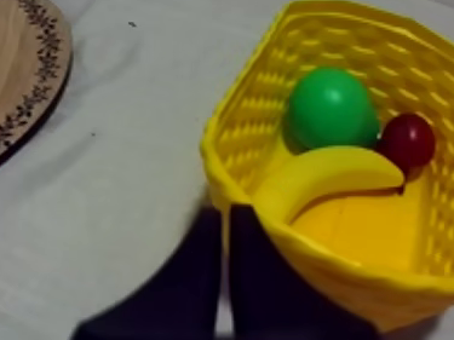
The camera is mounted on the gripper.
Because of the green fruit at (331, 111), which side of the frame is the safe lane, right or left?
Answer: left
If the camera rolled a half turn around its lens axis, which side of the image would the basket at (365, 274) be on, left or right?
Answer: left
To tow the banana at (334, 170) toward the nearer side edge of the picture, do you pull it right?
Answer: yes
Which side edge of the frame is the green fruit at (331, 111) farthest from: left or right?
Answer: left
